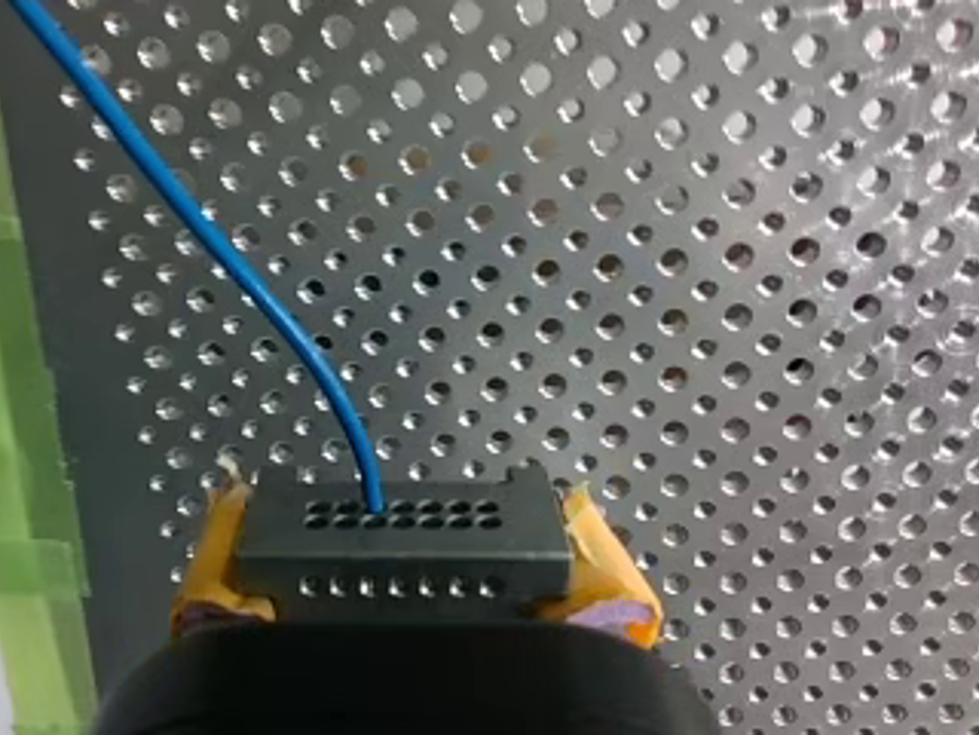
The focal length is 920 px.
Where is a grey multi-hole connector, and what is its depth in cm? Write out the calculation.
Position in the image: (457, 558)
Opposite edges: (240, 545), (567, 545)
Size in pixels = 567 - 240 = 327 px
Physical size ~ 4.0 cm
Distance = focal length * physical size / size in pixels = 920 * 4.0 / 327 = 11.3 cm
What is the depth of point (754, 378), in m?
0.311
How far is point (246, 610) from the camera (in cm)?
11.2
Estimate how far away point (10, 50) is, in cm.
30.1
